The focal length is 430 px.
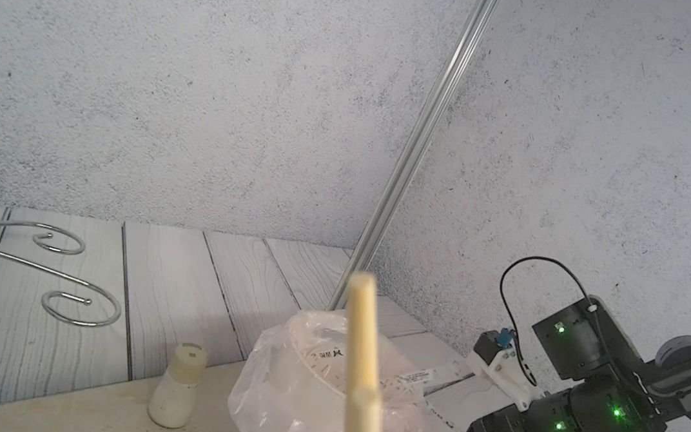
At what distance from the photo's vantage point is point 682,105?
662mm

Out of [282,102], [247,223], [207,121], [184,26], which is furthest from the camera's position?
[247,223]

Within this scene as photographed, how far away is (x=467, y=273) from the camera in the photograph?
0.836 m

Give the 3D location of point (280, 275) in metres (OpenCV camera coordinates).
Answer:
(-0.124, 0.113, 0.829)

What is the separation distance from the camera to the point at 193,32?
1.768ft

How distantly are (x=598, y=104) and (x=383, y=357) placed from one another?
1.722 feet

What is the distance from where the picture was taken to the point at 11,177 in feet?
1.540

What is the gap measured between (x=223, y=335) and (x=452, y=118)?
0.594m

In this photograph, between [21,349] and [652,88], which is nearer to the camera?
[21,349]

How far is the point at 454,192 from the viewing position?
0.873 m

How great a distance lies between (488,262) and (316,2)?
504mm

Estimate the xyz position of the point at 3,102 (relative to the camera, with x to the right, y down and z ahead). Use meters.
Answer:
(-0.334, -0.100, 0.441)

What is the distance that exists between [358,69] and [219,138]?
0.861 feet

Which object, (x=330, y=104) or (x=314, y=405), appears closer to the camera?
(x=314, y=405)

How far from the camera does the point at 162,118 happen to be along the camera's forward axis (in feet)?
1.822

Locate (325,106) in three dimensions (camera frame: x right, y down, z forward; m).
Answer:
(-0.031, -0.160, 0.730)

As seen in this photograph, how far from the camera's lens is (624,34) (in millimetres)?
724

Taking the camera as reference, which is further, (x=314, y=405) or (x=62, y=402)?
(x=62, y=402)

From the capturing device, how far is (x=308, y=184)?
0.781 metres

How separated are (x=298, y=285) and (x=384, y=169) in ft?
0.936

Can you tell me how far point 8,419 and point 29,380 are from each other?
0.178 ft

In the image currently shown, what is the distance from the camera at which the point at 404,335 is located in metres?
0.866

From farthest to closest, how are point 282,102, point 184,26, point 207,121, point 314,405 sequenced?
point 282,102 → point 207,121 → point 184,26 → point 314,405
